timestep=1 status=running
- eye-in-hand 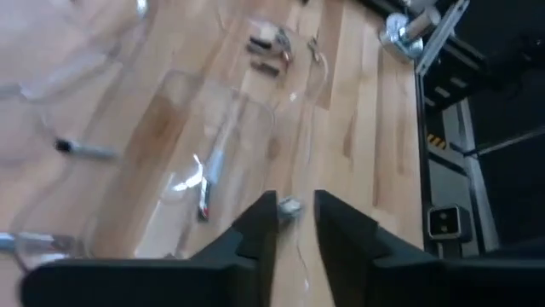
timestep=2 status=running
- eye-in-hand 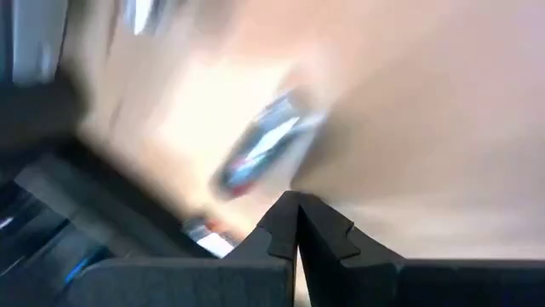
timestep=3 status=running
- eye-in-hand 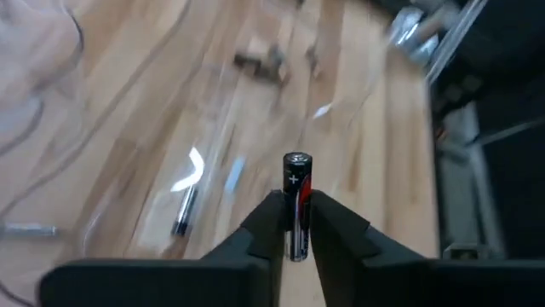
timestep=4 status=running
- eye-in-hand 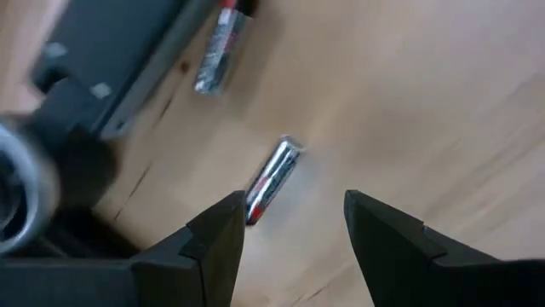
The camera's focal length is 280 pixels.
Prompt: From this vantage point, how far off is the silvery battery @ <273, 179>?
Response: It's 13.5 cm away.

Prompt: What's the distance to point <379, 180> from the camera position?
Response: It's 13.2 cm away.

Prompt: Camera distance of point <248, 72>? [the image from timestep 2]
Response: Its depth is about 8.7 cm.

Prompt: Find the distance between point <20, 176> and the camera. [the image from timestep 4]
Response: I'd say 11.3 cm.

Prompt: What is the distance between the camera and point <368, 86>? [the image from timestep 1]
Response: Point <368, 86> sits about 47.2 cm away.

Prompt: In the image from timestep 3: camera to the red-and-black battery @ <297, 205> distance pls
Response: Roughly 10.2 cm.

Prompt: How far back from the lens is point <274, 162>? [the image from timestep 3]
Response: 30.4 cm or so.

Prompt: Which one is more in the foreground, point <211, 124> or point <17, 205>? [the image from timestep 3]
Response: The nearer one is point <17, 205>.

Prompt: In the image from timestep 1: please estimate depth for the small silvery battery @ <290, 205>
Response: About 31.9 cm.

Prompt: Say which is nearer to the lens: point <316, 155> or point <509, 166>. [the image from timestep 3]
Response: Point <316, 155>, I think.

